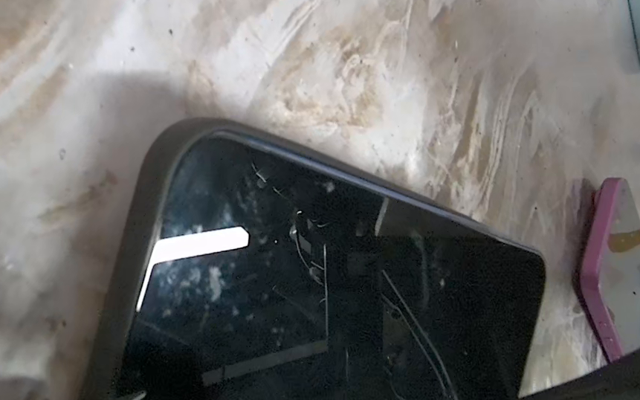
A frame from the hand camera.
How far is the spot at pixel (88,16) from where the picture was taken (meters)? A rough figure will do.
0.09 meters
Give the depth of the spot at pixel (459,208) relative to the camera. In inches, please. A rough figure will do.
9 inches
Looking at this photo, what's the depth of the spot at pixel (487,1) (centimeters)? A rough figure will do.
24 centimeters
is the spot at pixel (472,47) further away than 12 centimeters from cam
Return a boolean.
true
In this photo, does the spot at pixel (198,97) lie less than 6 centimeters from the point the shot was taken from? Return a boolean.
false
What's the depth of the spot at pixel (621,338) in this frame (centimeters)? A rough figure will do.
32 centimeters
